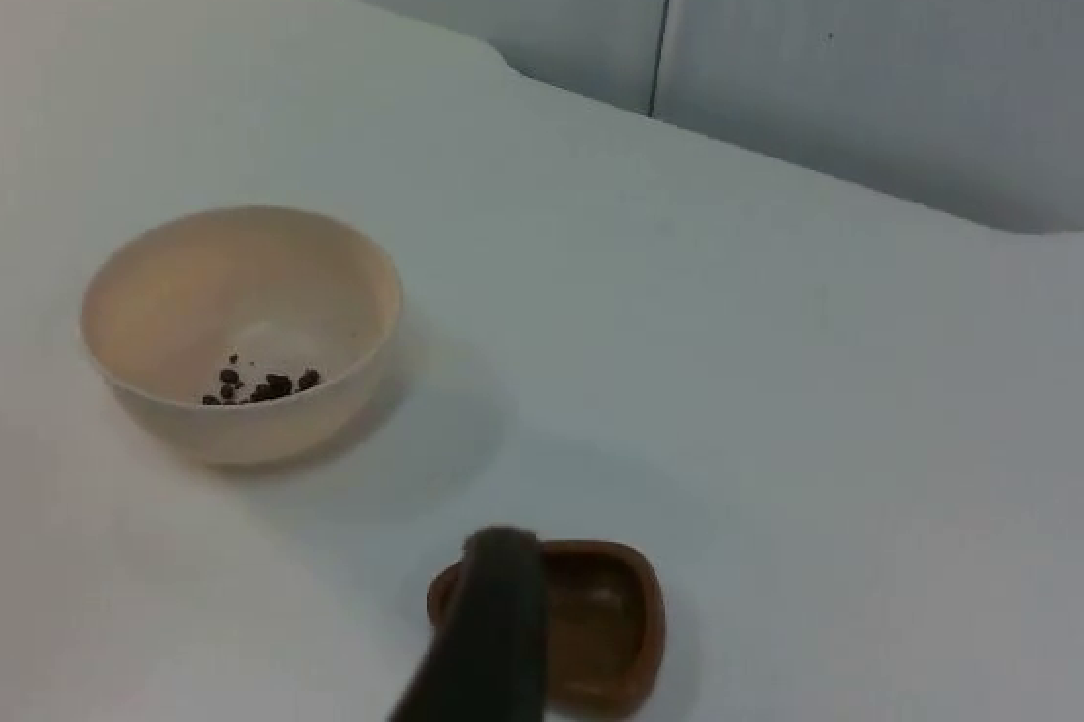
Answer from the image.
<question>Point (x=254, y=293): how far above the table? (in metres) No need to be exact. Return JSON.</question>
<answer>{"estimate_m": 0.03}</answer>
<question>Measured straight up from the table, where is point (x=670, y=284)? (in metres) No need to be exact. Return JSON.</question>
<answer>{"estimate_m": 0.00}</answer>
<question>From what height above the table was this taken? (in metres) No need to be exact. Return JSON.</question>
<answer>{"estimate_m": 0.42}</answer>
